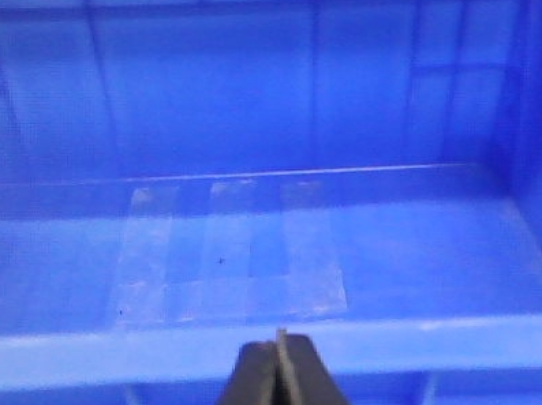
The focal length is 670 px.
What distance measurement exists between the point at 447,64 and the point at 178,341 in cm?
32.7

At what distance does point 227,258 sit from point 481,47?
8.08 inches

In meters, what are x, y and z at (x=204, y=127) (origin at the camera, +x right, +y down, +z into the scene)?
(-0.045, -0.050, 0.446)

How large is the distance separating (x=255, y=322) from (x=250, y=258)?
0.166ft

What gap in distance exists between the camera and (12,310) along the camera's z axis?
37.6 centimetres

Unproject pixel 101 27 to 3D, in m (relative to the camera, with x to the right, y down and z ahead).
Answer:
(-0.102, -0.105, 0.406)

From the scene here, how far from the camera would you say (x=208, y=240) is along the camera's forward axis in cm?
41.6

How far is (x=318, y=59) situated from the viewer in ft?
1.38

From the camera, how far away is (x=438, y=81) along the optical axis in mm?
431

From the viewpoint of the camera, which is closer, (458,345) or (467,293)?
(458,345)

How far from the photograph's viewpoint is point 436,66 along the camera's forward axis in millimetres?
425

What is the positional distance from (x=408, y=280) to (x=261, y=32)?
173 mm

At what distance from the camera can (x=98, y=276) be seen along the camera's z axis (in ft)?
1.29

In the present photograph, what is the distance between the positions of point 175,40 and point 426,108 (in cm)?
16.8

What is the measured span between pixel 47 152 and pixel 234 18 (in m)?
0.16

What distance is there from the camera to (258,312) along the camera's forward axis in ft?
1.21

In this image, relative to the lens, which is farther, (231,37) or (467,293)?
(231,37)

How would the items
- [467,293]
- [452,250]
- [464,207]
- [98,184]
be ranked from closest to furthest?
[467,293], [452,250], [464,207], [98,184]

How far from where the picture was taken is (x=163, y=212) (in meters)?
0.44

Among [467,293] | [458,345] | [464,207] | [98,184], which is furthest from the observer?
[98,184]

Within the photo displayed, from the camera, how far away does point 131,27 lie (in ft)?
1.33

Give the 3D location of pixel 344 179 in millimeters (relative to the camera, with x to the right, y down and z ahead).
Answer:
(51, -16, 459)
